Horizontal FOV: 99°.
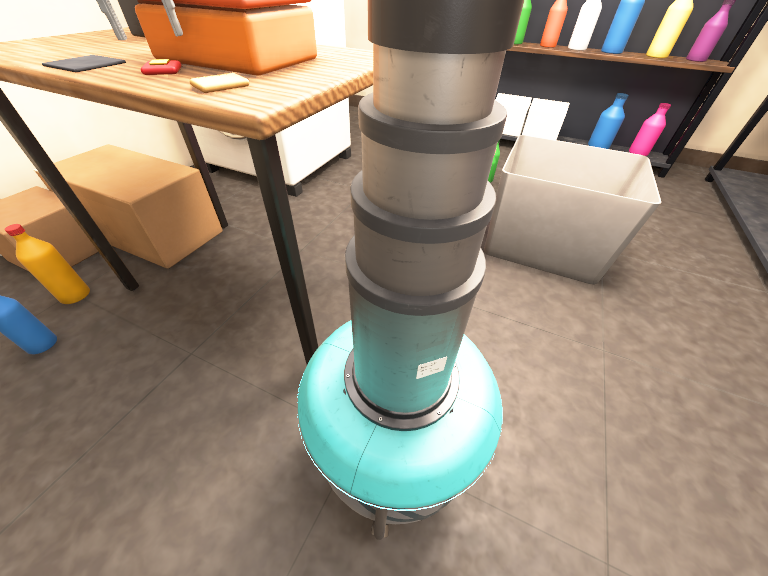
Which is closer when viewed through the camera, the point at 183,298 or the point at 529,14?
the point at 183,298

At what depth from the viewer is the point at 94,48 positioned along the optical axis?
754 mm

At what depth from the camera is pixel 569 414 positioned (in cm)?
92.2

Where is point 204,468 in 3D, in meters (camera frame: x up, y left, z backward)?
(-0.445, 0.442, -0.803)

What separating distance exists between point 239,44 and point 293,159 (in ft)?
3.591

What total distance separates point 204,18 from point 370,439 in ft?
2.480

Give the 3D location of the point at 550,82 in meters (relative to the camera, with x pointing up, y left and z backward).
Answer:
(1.317, -1.067, -2.089)

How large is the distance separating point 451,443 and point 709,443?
2.919 ft

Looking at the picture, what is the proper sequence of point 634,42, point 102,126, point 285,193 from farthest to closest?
point 634,42, point 102,126, point 285,193

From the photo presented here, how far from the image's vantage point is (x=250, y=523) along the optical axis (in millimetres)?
726

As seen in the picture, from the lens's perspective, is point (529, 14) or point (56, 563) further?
point (529, 14)

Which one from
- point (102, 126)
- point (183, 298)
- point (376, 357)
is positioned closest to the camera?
point (376, 357)

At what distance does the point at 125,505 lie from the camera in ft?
2.445

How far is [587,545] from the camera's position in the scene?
2.336ft

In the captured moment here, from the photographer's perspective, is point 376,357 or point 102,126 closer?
point 376,357

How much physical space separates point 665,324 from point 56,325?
6.948 feet

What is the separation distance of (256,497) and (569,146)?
1652mm

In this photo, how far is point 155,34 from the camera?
63.2 cm

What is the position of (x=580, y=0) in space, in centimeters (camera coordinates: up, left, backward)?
(159.4, -108.9, -180.7)

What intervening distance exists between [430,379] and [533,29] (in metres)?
2.426

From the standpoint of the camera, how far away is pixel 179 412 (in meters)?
0.901

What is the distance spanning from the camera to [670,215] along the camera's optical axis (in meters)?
1.698

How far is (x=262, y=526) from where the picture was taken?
723 millimetres
